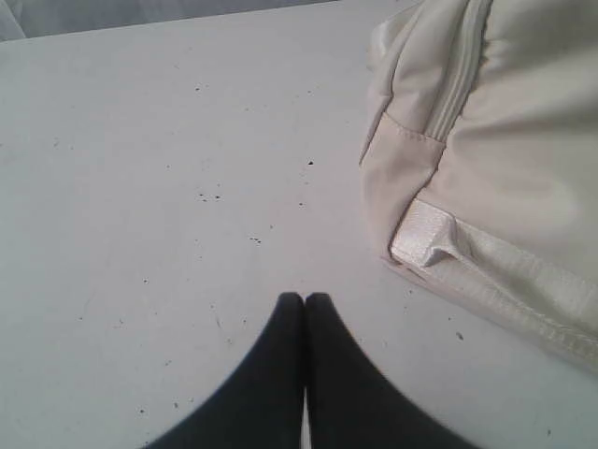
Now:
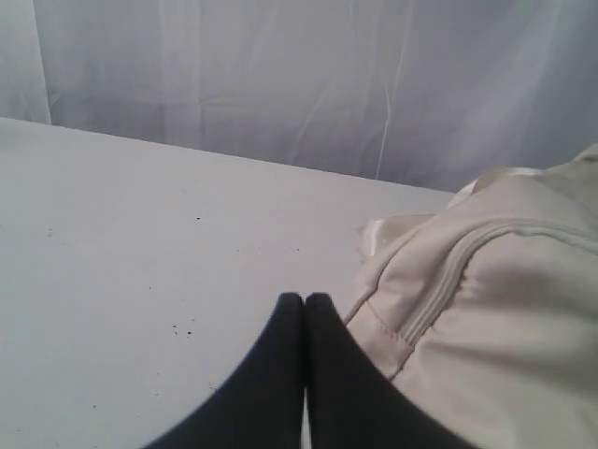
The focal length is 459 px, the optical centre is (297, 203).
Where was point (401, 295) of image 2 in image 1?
[419, 91]
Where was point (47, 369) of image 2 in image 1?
[93, 263]
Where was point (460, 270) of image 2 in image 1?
[479, 36]
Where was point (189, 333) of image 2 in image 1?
[218, 197]
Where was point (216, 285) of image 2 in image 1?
[233, 148]
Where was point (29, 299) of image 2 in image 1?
[58, 208]
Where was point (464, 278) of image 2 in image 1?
[486, 44]
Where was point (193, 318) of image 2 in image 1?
[219, 183]
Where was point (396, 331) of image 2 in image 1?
[423, 132]
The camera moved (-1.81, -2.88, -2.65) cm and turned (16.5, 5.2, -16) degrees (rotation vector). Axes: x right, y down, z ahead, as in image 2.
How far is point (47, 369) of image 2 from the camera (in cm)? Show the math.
Same point in image 1: (93, 263)
Lens distortion: small
With the camera's turn undone = (93, 263) rotated by (-16.5, -5.2, 16) degrees = (-4, 337)
Shift in x = -4 − 47 = -51 px
Pixels from centre = -4 − 297 = -301 px
Depth = (focal length × move right − pixels from centre × move ahead) / shift = (459 × (-1.81) − (-301) × (-2.65)) / (-51) = (-830.79 − 797.65) / (-51) = -1628.44 / (-51) = 31.9 cm
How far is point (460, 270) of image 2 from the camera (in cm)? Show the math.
Same point in image 1: (479, 36)
Lens distortion: small
With the camera's turn undone = (479, 36) rotated by (-16.5, -5.2, 16) degrees = (444, 222)
Shift in y = 222 − 270 = -48 px
Pixels from centre = 222 − 203 = 19 px
Depth = (focal length × move down − pixels from centre × move ahead) / shift = (459 × (-2.88) − 19 × (-2.65)) / (-48) = (-1321.92 − (-50.35)) / (-48) = -1271.57 / (-48) = 26.5 cm
